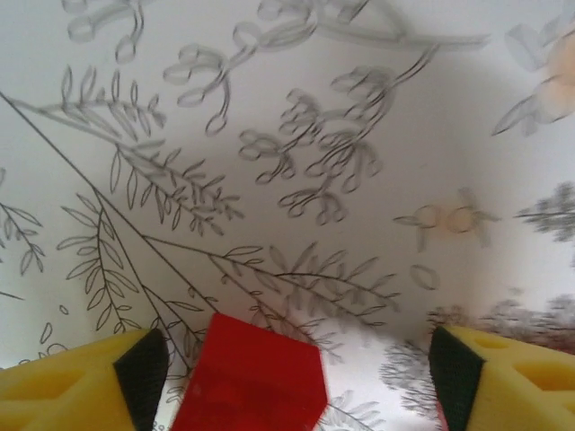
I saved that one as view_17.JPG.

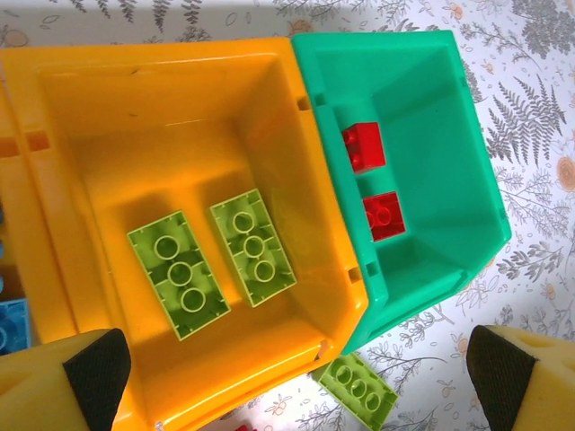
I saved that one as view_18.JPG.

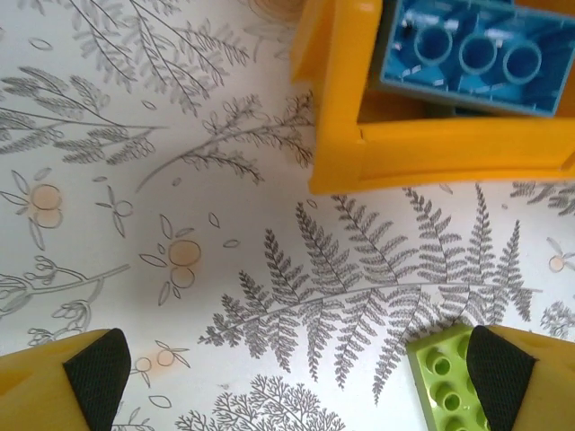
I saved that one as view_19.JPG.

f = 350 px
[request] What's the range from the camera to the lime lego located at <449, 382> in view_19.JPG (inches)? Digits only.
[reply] 6.0
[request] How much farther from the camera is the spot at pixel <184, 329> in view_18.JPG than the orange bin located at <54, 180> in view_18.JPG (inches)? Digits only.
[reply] 2.5
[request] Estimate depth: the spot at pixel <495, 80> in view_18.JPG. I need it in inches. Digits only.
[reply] 14.3
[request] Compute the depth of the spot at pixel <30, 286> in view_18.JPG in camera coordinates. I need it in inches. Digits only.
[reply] 4.7
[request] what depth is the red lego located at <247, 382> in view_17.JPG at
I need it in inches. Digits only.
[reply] 3.2
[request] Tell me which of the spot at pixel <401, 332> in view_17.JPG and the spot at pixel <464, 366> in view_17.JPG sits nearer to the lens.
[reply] spot at pixel <464, 366> in view_17.JPG
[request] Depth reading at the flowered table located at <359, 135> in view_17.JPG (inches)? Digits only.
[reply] 3.2
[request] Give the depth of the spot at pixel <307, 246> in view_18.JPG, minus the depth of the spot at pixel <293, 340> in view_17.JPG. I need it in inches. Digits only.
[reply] 3.8
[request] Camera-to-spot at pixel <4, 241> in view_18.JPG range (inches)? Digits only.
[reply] 6.8
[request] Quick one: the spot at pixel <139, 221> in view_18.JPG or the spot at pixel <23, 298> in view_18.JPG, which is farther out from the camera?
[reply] spot at pixel <139, 221> in view_18.JPG
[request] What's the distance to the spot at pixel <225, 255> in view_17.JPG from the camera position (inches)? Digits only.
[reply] 3.5
